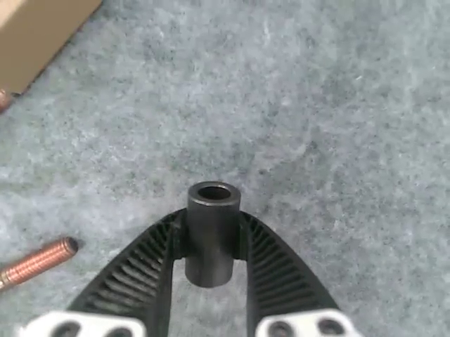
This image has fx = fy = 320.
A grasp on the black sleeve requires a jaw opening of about 0.019 m.
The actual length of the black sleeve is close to 0.040 m.
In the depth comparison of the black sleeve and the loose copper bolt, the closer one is the black sleeve.
